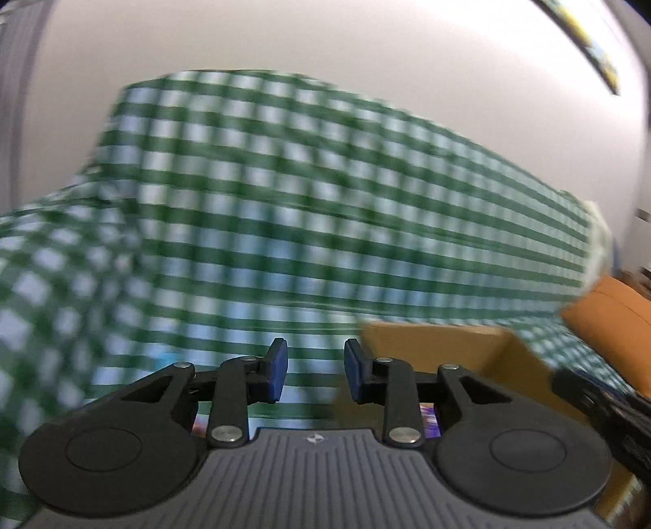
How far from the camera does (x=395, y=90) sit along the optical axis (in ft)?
2.116

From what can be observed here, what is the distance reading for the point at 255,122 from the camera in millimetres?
470

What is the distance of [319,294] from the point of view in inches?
21.99

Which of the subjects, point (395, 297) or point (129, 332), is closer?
point (129, 332)

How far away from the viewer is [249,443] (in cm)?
5.7

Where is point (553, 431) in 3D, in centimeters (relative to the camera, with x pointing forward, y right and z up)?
(4.6, 5.5, -3.7)

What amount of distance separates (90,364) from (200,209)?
0.993ft

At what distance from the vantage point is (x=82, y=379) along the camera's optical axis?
26.4cm

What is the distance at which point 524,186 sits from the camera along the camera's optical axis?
2.164 ft

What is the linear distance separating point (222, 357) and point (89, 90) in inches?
28.67

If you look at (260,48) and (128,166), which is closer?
(128,166)

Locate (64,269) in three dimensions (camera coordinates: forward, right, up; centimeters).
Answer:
(25.3, -28.8, 0.3)

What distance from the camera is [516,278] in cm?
69.2

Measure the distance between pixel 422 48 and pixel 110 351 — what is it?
0.941 meters

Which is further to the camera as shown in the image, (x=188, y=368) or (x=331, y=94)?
(x=331, y=94)

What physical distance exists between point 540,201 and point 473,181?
304 millimetres

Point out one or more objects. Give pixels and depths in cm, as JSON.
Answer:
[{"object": "checked cloth", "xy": [284, 195], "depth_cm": 50.7}, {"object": "box", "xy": [459, 345], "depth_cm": 39.6}]

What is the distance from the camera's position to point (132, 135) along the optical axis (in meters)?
0.400
